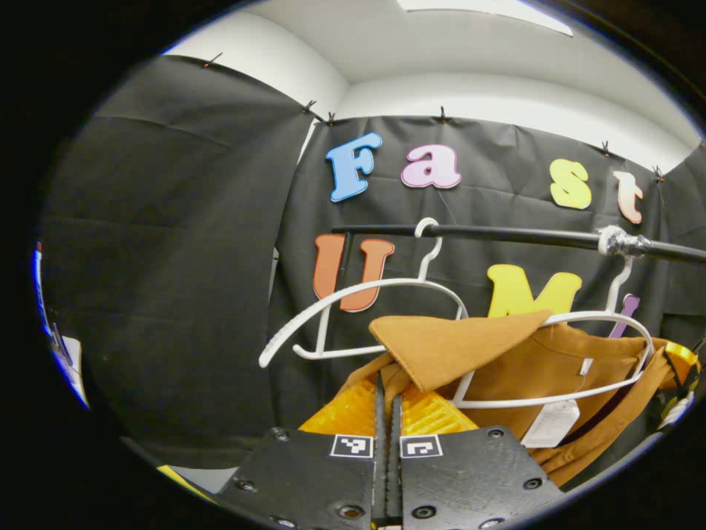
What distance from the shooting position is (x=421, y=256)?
2.398 feet

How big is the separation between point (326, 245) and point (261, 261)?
260 mm

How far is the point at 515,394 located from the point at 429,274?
1.974ft

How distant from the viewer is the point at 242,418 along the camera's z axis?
74.0cm

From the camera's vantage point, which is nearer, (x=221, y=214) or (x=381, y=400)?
(x=381, y=400)

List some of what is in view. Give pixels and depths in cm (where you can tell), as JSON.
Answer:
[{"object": "brown garment", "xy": [509, 368], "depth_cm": 13.8}, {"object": "white hanger", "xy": [593, 315]}, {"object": "rail", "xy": [509, 237], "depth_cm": 19.0}]

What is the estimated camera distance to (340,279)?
419 mm

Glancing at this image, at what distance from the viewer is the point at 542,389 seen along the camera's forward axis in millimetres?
122

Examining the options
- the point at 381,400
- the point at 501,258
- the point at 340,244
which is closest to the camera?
the point at 381,400

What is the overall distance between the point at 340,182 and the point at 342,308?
0.529m

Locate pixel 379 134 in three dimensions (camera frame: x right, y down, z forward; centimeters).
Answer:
(8.5, -61.3, 83.0)

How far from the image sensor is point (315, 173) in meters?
0.890

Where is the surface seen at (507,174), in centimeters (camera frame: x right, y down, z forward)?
(52.2, -37.0, 63.6)

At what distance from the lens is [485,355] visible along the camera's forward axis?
0.365 feet

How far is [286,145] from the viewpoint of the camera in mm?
834

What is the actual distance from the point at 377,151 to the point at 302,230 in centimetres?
45.7

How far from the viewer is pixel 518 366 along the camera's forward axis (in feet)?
0.448

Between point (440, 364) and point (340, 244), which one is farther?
point (340, 244)
